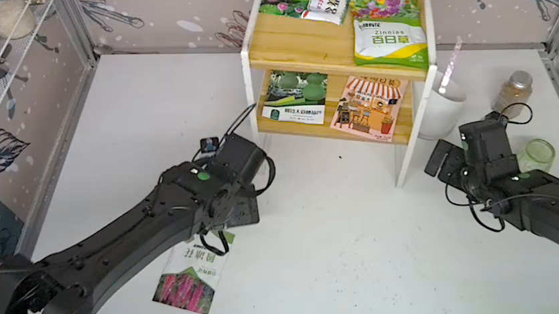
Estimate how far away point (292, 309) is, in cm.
83.8
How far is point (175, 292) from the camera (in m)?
0.853
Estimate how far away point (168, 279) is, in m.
0.869
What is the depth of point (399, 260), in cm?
89.1
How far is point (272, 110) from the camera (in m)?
0.903
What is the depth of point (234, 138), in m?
0.700
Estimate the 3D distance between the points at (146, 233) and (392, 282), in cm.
50.9
